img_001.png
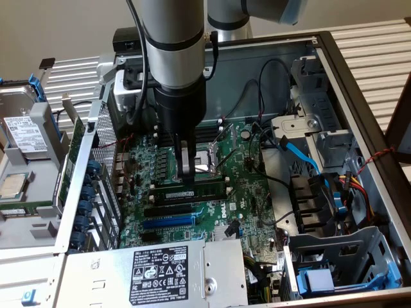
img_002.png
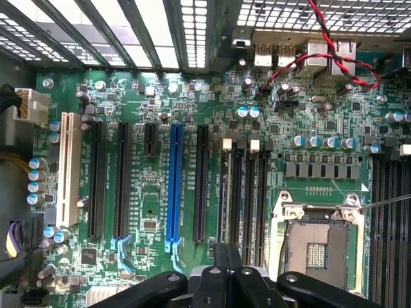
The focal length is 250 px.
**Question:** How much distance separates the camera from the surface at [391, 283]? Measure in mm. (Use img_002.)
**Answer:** 203

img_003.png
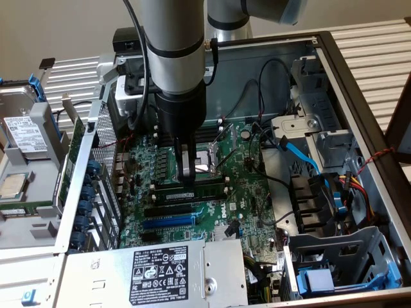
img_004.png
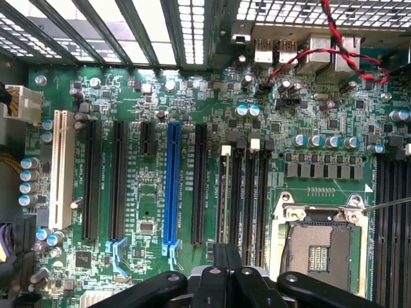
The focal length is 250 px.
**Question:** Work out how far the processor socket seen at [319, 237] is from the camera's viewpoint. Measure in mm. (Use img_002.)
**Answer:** 203

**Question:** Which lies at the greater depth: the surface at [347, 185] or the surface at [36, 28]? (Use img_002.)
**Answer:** surface at [347, 185]

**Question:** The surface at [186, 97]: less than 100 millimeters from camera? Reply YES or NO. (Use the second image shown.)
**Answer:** NO

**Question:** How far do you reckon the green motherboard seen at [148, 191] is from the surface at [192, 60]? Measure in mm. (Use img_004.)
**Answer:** 103

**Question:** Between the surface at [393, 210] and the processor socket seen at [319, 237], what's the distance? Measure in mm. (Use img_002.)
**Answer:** 66

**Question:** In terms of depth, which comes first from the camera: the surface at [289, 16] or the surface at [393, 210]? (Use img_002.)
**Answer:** surface at [289, 16]

